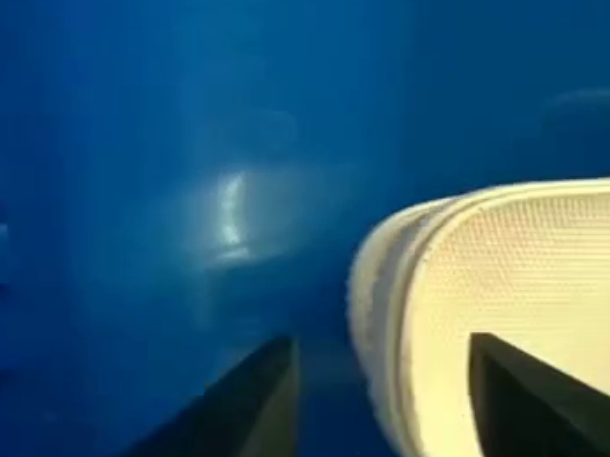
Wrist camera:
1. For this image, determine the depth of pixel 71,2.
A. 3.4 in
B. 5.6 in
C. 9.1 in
C.
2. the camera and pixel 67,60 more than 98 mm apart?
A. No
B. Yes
B.
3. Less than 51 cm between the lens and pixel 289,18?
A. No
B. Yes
B.
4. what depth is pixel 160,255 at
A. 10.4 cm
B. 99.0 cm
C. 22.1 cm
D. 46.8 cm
C.
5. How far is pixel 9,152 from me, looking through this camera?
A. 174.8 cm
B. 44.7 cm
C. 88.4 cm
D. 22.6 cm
D.
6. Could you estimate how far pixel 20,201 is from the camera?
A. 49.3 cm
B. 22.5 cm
B.
